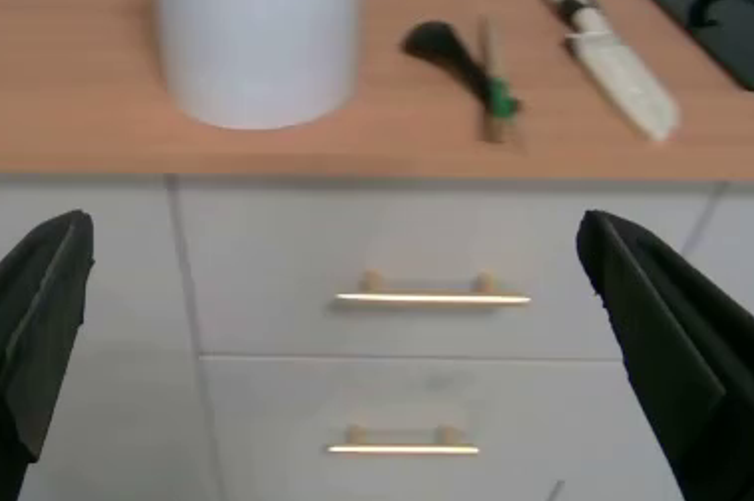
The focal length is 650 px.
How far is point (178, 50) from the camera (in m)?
0.39
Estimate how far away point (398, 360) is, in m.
0.56
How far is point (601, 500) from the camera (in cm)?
73.7
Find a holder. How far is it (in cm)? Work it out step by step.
Position in the image: (253, 2)
Edges: (158, 7), (359, 7)
Size in the image = 359 - 158 = 201 px
Physical size: about 12.1 cm
Depth = focal length * physical size / size in the image = 650 * 12.1 / 201 = 39.1 cm
